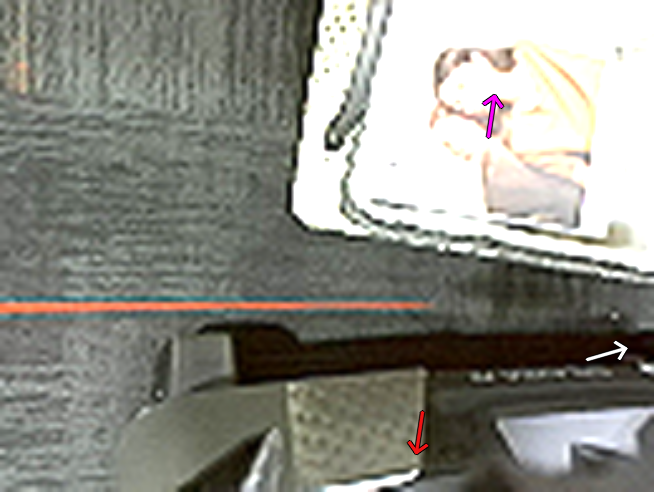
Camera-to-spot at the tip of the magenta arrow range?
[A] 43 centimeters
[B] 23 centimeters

A

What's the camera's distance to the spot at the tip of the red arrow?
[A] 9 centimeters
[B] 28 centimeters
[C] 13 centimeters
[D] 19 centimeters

B

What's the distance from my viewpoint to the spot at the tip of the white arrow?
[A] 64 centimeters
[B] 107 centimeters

A

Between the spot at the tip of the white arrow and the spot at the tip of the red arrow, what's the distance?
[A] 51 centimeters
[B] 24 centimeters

A

